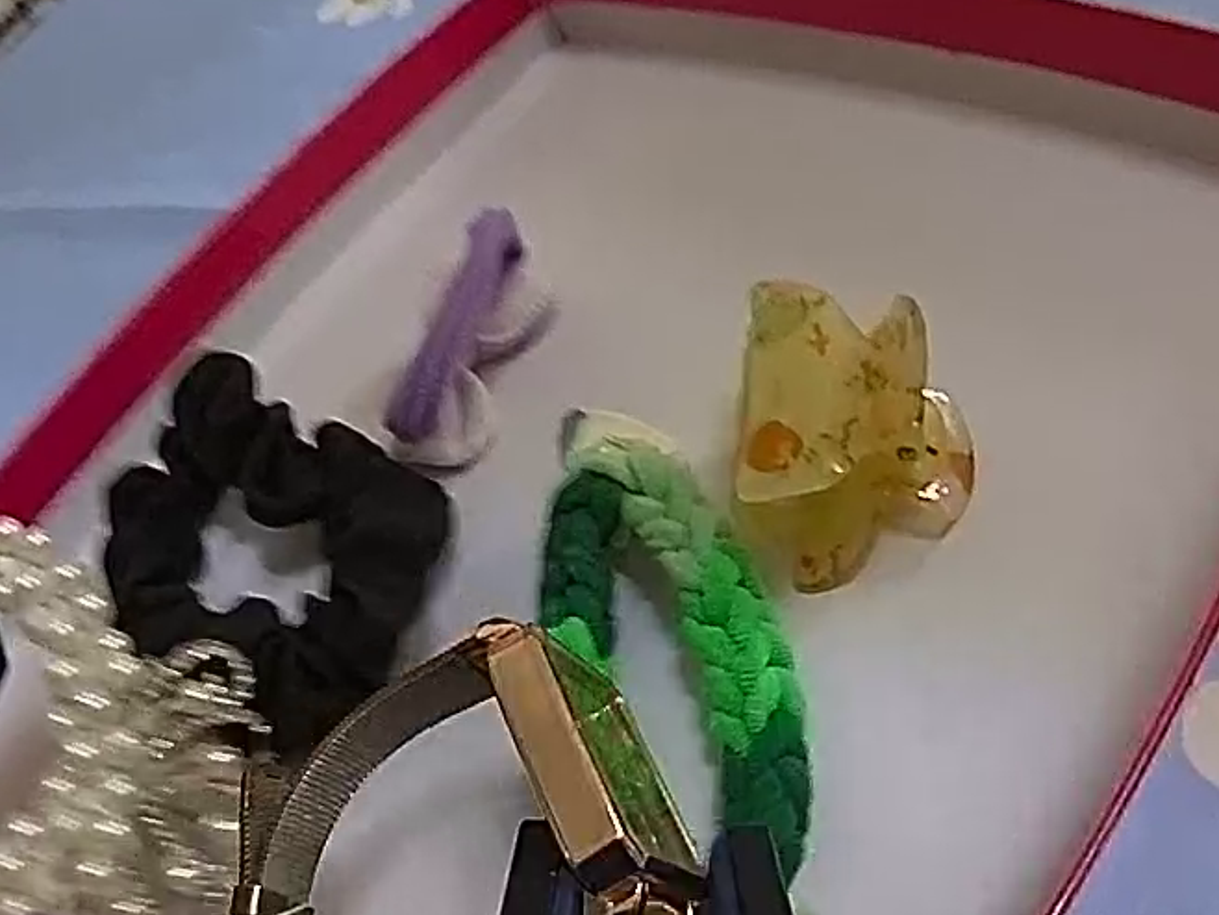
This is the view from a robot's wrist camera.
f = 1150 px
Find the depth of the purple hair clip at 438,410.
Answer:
Roughly 0.200 metres
